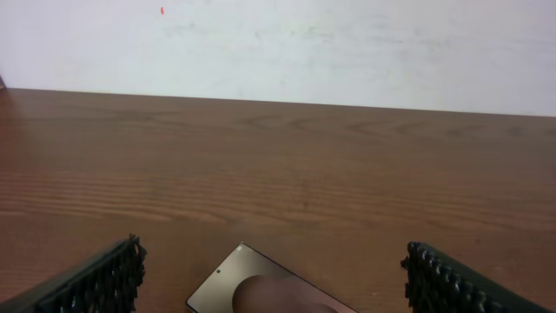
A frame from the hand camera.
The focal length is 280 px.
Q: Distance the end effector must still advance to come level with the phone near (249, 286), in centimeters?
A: 10.2cm
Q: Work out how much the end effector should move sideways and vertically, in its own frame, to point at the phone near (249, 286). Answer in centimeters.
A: 2.7cm to the left / 14.0cm down
